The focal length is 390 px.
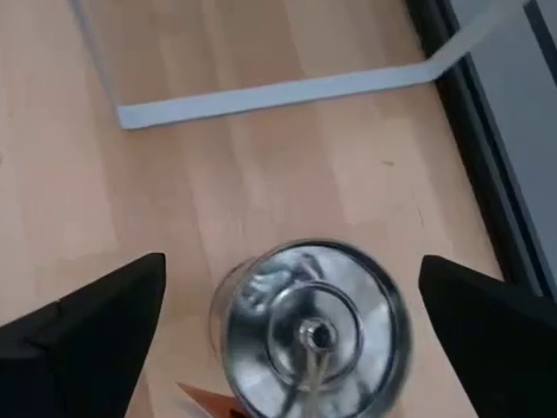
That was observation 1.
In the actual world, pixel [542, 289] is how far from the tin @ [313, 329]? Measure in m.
0.211 m
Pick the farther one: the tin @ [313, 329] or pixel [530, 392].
the tin @ [313, 329]
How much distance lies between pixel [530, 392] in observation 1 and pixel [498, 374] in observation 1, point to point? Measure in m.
0.008 m
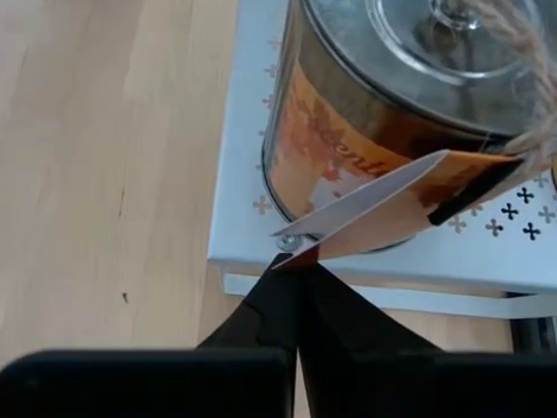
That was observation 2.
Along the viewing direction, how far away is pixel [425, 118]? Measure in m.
0.074 m
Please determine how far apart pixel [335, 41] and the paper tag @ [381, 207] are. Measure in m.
0.035 m
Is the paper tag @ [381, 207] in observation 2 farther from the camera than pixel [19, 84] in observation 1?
no
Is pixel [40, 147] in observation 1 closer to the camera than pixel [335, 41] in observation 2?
no
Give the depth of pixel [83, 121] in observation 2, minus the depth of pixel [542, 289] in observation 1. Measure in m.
0.047 m
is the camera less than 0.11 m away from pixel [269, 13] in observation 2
no
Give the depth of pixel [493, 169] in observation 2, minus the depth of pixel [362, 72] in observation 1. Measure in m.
-0.198 m
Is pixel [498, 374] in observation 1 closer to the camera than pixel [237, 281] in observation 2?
yes
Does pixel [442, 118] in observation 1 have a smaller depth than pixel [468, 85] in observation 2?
no
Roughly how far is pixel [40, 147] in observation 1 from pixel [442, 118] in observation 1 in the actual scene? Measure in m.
0.266 m
